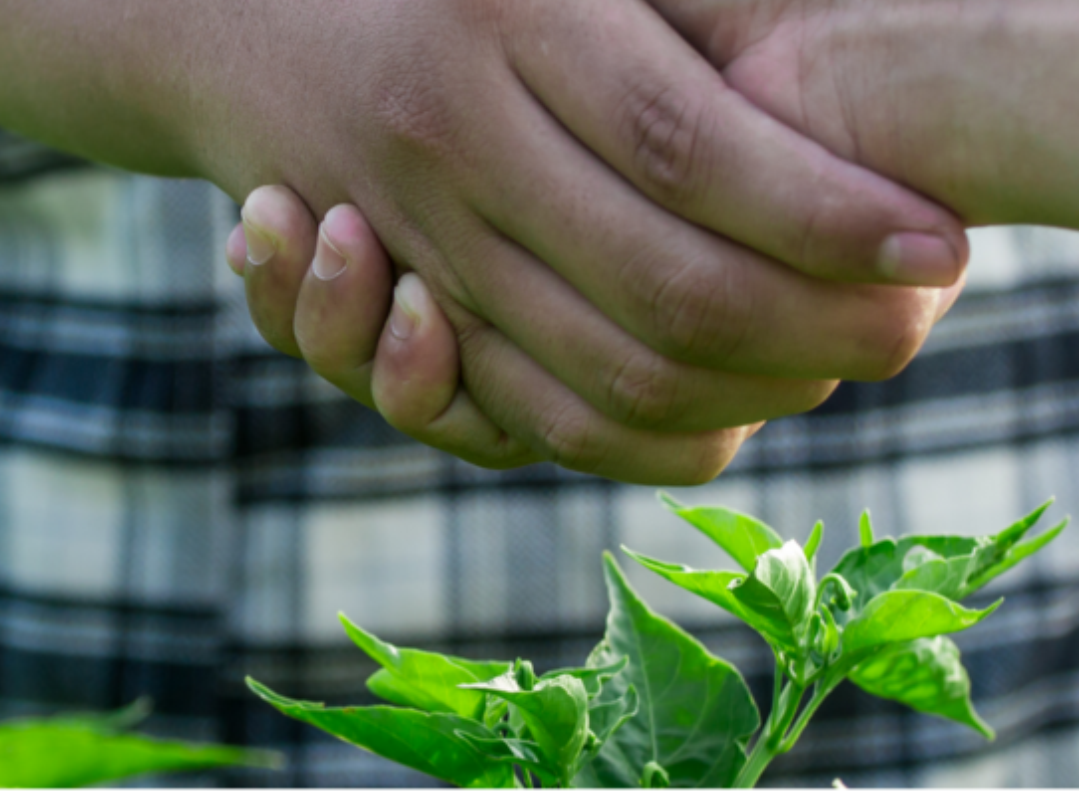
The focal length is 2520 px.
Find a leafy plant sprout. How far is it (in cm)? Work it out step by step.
Pixel: (681, 681)
Edges: (293, 717), (1060, 530)
Size in pixels = sqrt((1060 - 293)^2 + (717 - 530)^2) = 789 px
True size: about 14.0 cm
Distance from the camera = focal length * true size / size in pixels = 2520 * 14.0 / 789 = 44.7 cm
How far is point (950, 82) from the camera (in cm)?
55.1
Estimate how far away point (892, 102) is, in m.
0.56
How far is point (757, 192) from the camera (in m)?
0.56
